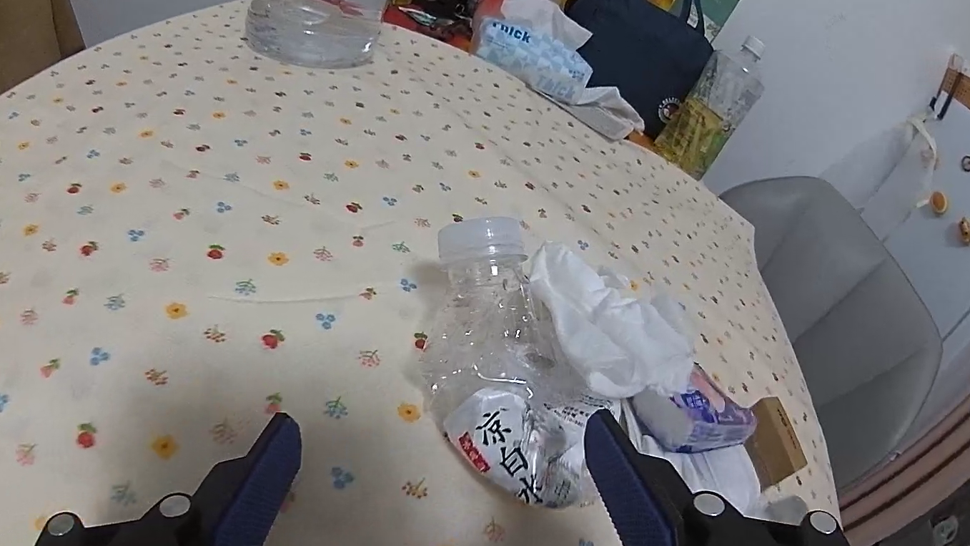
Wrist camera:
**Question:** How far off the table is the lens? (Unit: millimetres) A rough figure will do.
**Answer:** 126 mm

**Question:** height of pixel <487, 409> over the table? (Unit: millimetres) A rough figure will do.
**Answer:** 22 mm

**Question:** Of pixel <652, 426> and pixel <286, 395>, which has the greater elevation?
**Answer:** pixel <652, 426>

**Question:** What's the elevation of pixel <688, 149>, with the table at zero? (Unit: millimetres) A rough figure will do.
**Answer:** 31 mm

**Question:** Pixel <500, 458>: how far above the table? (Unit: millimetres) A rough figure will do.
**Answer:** 18 mm

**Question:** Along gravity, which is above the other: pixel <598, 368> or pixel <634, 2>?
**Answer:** pixel <634, 2>

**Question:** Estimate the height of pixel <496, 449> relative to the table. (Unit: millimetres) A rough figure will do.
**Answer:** 18 mm

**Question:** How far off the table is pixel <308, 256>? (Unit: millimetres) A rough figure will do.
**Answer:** 0 mm

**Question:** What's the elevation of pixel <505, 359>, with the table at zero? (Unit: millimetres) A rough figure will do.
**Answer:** 29 mm

